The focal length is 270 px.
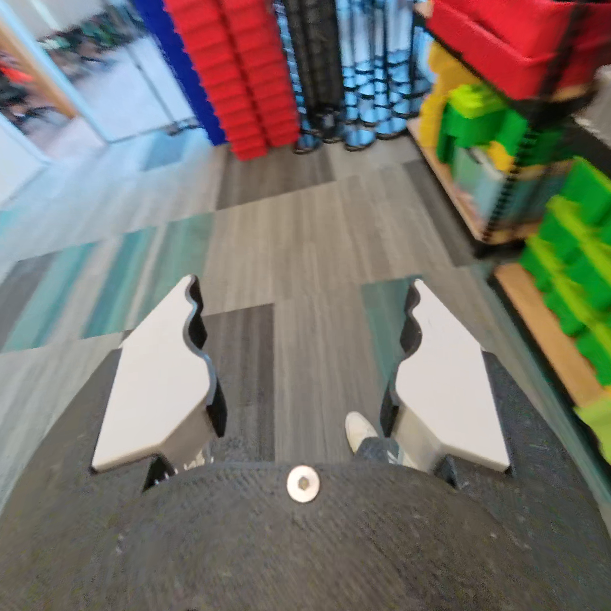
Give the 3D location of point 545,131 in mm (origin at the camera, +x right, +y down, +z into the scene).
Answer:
(747, -544, 821)

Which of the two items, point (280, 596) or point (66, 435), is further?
point (66, 435)

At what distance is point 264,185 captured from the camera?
2032mm

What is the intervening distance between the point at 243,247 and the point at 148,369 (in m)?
1.736

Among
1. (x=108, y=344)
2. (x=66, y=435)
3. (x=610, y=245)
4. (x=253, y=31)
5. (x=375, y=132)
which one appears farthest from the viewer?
(x=375, y=132)

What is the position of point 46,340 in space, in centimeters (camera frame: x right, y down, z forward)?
(-162.5, 21.2, 170.3)

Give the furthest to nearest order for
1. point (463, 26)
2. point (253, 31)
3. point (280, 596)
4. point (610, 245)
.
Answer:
point (253, 31), point (463, 26), point (610, 245), point (280, 596)

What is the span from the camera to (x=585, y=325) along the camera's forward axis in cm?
84.7

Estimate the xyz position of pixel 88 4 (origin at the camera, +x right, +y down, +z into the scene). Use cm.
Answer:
(-185.2, -257.1, 225.6)

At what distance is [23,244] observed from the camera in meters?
2.425

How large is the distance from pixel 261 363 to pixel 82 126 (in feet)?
15.890

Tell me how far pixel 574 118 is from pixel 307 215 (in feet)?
4.208

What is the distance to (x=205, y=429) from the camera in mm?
69

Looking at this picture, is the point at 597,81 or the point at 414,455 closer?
the point at 414,455

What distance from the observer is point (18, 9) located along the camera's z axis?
228.2 cm

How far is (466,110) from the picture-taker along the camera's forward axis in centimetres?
98.5

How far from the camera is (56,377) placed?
4.998 ft

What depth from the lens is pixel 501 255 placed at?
127.0cm

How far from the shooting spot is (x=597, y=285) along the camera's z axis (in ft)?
2.547

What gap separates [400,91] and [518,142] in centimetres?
181.1

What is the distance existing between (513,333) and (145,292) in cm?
197.8

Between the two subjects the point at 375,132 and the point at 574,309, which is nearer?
the point at 574,309

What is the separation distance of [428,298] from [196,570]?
10.7 cm
